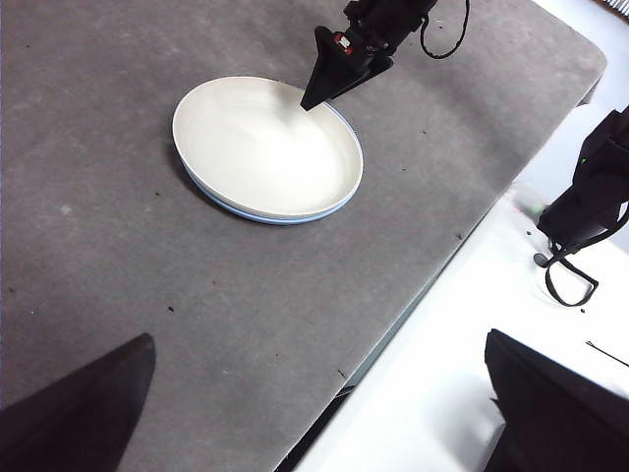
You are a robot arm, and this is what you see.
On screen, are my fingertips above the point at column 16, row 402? Yes
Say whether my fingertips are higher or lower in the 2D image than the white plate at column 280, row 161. Lower
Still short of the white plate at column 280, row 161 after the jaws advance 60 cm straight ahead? No
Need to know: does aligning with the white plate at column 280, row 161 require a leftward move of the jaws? Yes
